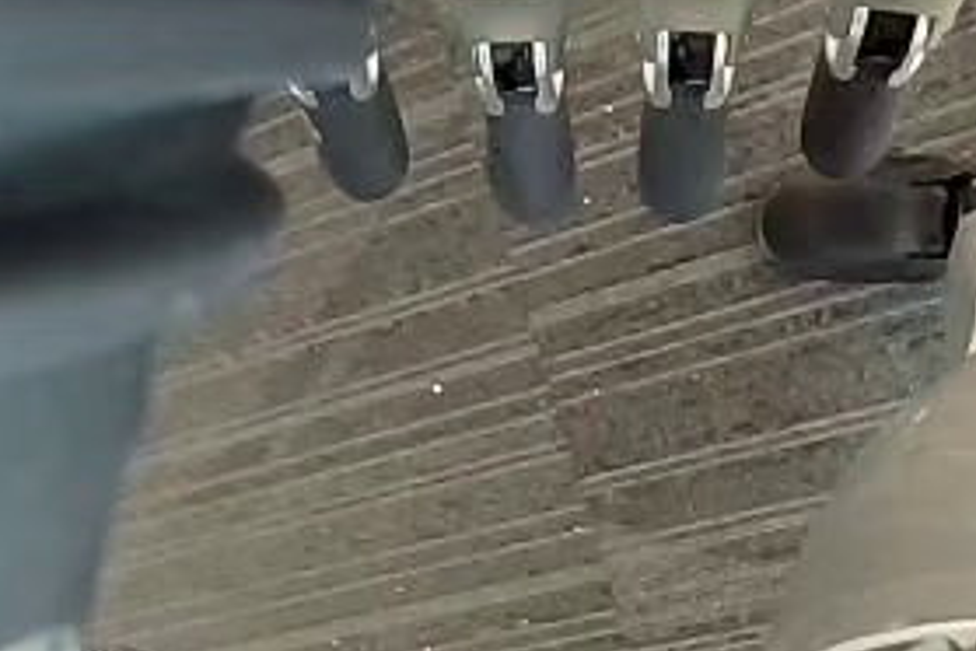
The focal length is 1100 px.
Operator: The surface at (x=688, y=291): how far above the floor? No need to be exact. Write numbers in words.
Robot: Zero centimetres
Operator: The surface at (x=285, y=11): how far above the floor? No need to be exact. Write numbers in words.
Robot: Fifty-eight centimetres
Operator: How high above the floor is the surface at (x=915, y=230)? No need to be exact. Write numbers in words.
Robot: Five centimetres
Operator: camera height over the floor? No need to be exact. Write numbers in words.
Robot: Sixty-four centimetres
